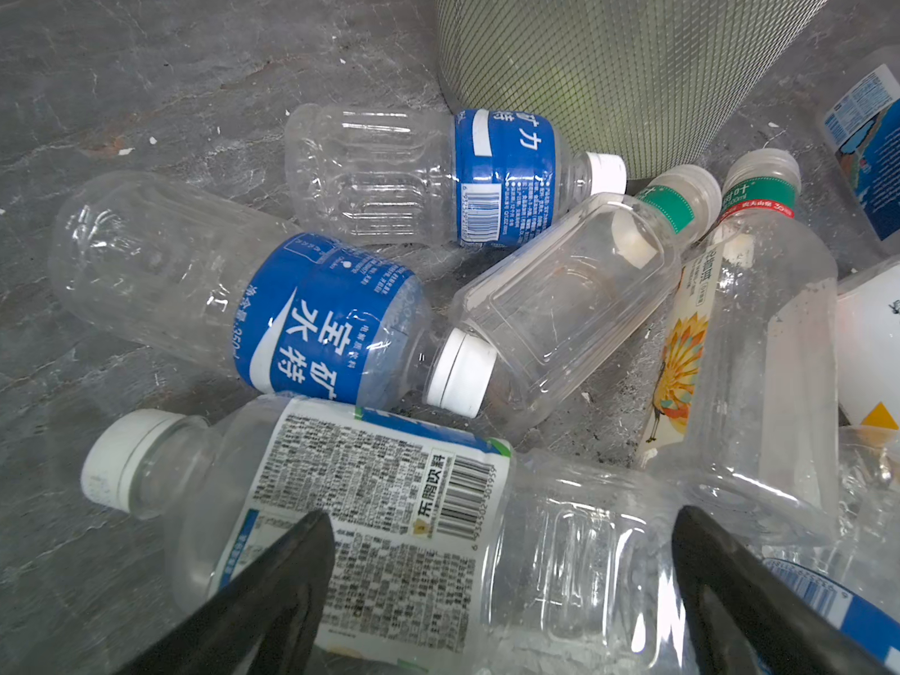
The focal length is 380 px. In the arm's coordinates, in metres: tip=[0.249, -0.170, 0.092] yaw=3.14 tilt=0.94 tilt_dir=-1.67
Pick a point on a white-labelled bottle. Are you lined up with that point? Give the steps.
White-labelled bottle: at (375, 526)
Spot straight below the gripper: (494, 536)
Offset right in the picture ≈ -0.033 m
Offset up in the picture ≈ 0.003 m
Picture right, in the arm's axes = (cos(yaw), sin(yaw)) = (cos(3.14), sin(3.14)) = (-1.000, 0.002)
Picture up, in the arm's axes = (-sin(yaw), cos(yaw)) = (-0.002, -1.000)
Move = offset right × picture right + offset up × picture up = -0.033 × (-1.000, 0.002) + 0.003 × (-0.002, -1.000) = (0.033, -0.003) m
Target = tip + move = (0.249, -0.170) + (0.033, -0.003) = (0.282, -0.173) m
Length of the move = √(0.033² + (-0.003)²) = 0.033 m
Lined up (within 0.02 m)? 0.033 ≥ 0.02, so no
